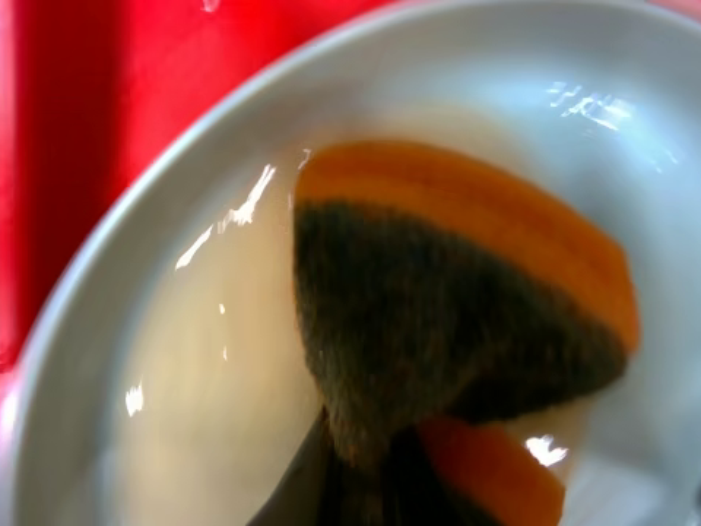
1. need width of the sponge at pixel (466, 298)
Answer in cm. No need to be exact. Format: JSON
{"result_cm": 7}
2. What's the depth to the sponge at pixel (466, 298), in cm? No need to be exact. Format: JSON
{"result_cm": 10}
